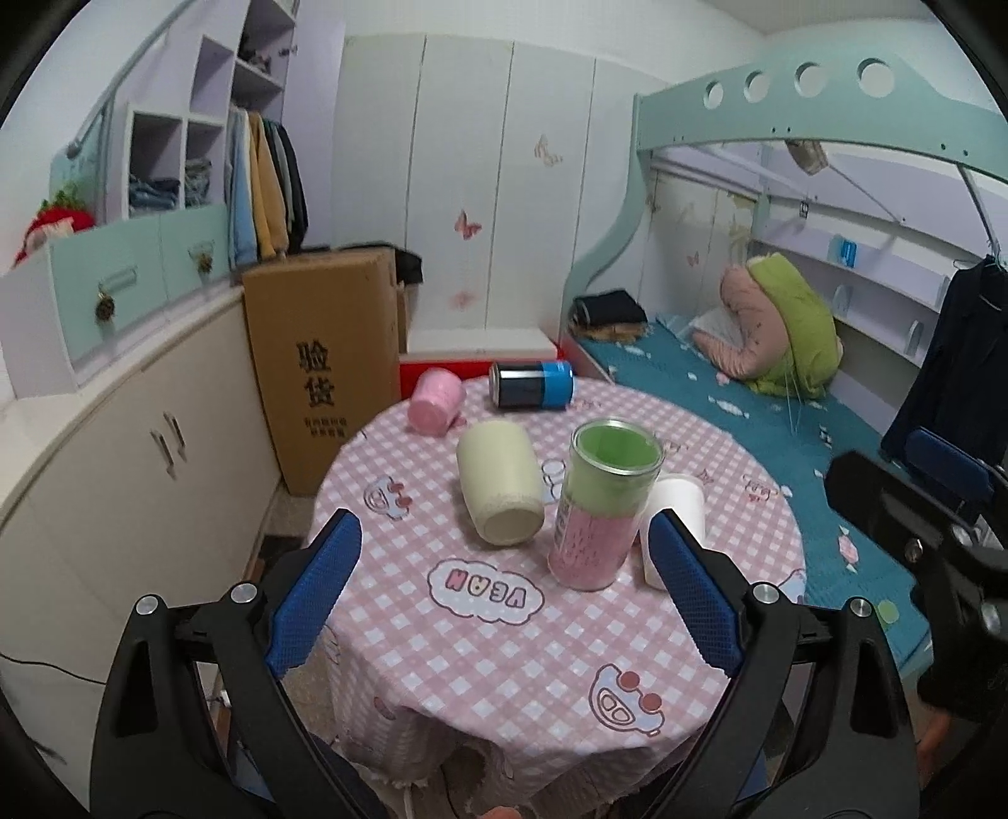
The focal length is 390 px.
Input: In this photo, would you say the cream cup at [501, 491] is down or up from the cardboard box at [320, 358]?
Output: down
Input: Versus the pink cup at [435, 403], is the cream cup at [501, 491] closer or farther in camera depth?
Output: closer
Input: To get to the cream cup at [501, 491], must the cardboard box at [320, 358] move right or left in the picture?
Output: right
